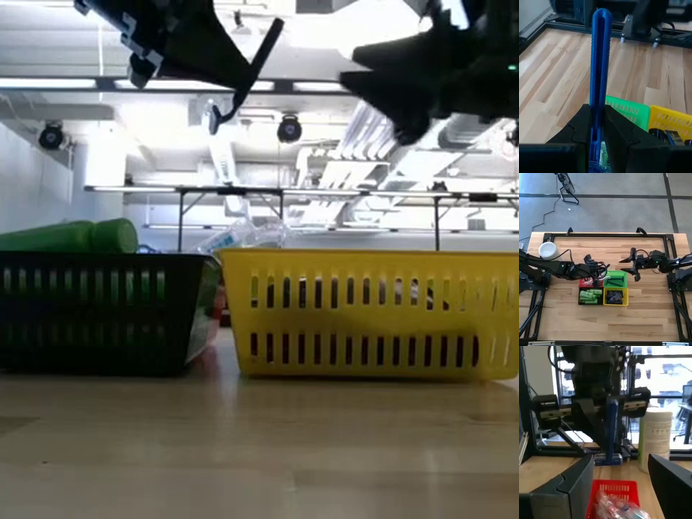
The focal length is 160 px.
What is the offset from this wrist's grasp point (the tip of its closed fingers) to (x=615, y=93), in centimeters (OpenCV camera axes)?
(3.0, -0.2, 29.7)

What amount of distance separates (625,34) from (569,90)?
11.27 inches

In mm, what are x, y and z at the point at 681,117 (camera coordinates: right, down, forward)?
(138, 57, 309)

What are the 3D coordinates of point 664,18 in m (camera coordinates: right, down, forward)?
(0.076, -0.088, 0.215)

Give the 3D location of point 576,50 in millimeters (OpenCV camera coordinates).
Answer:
(-100, -124, 525)

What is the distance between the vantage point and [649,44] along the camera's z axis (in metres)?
0.56

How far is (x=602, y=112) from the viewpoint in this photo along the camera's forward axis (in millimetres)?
100

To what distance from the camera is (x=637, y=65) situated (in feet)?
1.58

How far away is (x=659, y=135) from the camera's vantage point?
0.982 feet

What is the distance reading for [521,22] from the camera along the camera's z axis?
263.8 cm

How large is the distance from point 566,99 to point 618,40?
30.3 cm

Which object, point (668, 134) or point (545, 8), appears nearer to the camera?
point (668, 134)

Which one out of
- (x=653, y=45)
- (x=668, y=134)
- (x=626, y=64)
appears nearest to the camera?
(x=668, y=134)

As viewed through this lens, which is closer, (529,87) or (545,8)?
(529,87)

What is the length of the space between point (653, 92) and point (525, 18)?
3.14 metres

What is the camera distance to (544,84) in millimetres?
416

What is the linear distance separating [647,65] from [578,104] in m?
0.24

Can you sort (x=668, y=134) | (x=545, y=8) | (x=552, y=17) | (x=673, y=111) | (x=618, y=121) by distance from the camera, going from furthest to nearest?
1. (x=545, y=8)
2. (x=552, y=17)
3. (x=673, y=111)
4. (x=668, y=134)
5. (x=618, y=121)

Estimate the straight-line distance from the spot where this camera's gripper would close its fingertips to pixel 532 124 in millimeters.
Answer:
284

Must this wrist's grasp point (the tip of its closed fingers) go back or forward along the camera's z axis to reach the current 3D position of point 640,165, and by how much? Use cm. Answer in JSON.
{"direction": "back", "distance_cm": 5.5}

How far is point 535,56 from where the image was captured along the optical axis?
1.638 ft

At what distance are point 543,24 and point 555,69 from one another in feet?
0.89

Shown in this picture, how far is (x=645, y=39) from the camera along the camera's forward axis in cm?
55.4

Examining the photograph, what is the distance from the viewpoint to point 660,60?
19.65 inches

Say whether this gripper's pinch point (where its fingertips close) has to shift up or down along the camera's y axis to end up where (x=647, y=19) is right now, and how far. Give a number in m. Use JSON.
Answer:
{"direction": "up", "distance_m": 0.103}

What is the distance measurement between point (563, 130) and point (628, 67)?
42.3 centimetres

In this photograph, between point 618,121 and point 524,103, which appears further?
point 524,103
